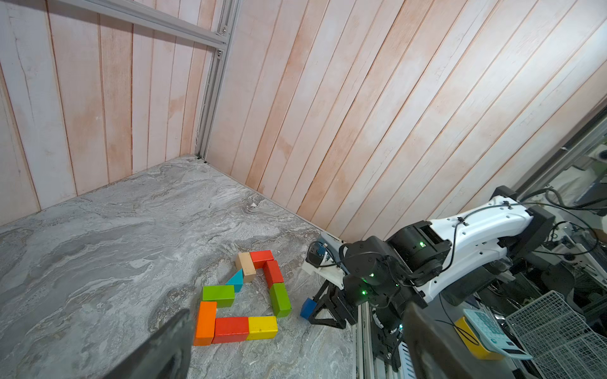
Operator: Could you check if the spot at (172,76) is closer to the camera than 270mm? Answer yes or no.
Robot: No.
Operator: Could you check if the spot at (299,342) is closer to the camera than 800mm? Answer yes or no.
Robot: Yes.
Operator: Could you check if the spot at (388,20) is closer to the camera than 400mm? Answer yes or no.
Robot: No.
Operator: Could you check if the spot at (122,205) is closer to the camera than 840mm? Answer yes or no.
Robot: Yes.
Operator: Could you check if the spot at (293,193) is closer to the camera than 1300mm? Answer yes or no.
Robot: Yes.
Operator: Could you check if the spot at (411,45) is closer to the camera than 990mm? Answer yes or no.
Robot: Yes.
